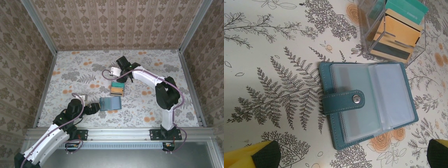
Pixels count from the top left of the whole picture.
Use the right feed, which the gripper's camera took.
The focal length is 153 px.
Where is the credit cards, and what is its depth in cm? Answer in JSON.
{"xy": [397, 34], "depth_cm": 23.4}
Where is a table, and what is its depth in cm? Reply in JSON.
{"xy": [271, 56], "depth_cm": 15.6}
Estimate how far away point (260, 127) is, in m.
0.136
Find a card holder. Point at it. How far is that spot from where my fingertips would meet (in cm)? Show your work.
Where the fingertips would meet: at (353, 147), depth ≈ 9.4 cm
Card holder: at (369, 103), depth ≈ 20.2 cm
Ahead = object depth − fingertip depth = 20.2 − 9.4 = 10.8 cm
Right of the fingertips ≈ 2.3 cm
Down from the fingertips ≈ -1.9 cm
Total distance = √(ahead² + right² + down²) = √(10.8² + 2.3² + (-1.9)²) = 11.2 cm
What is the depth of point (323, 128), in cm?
16.9
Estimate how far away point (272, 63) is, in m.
0.156
